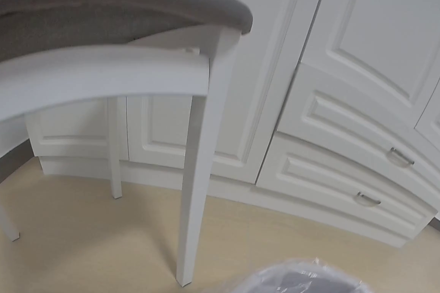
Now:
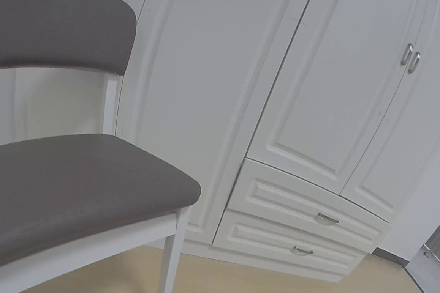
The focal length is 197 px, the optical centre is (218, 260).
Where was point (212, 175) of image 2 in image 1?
[257, 79]
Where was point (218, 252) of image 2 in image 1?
[262, 195]
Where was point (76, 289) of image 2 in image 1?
[81, 236]
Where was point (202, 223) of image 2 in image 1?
[243, 153]
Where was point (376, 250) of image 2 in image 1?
[436, 219]
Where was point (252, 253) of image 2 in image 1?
[306, 198]
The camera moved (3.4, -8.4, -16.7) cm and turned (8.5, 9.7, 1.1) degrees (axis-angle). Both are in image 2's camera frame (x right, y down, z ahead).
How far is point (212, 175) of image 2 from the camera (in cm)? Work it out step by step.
Match in image 1: (257, 79)
Lens distortion: too large to triangulate
Estimated depth ≈ 60.0 cm
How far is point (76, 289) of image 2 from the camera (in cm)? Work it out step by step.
Match in image 1: (81, 236)
Lens distortion: too large to triangulate
Estimated depth ≈ 54.8 cm
